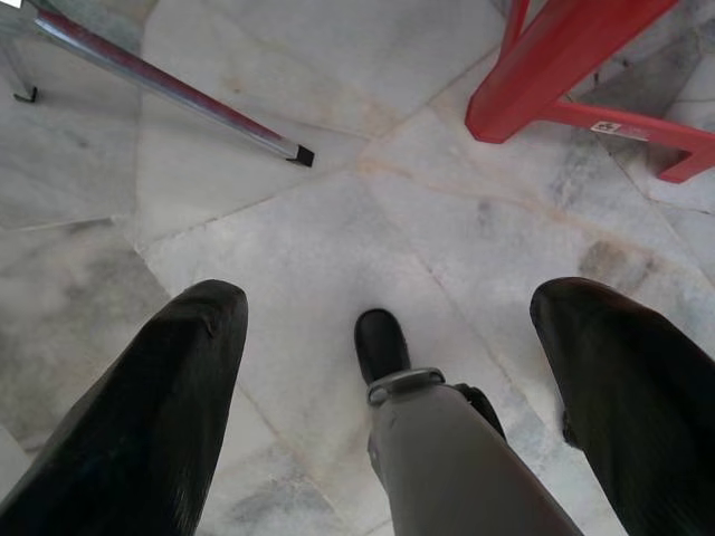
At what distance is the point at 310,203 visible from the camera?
0.652 meters

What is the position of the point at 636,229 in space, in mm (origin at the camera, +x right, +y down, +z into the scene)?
(401, -56, 660)

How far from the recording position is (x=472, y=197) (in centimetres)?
65.6

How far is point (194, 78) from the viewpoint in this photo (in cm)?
65.4

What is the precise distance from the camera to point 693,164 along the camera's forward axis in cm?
59.1

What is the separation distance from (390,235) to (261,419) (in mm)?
320

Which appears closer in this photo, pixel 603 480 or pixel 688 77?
pixel 603 480

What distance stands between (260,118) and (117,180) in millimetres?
223

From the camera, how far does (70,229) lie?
64.9 cm

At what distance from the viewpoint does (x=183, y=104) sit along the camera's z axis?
1.567 ft

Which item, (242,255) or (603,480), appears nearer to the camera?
(603,480)

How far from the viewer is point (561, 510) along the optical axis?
0.158 m

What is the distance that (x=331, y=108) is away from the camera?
25.78 inches

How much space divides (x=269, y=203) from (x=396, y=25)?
12.53 inches

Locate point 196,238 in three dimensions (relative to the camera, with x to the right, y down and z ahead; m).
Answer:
(-0.235, -0.042, 0.649)

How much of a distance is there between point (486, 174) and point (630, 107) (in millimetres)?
231

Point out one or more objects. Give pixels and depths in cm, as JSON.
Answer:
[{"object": "marble floor", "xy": [335, 223], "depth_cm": 65.3}]
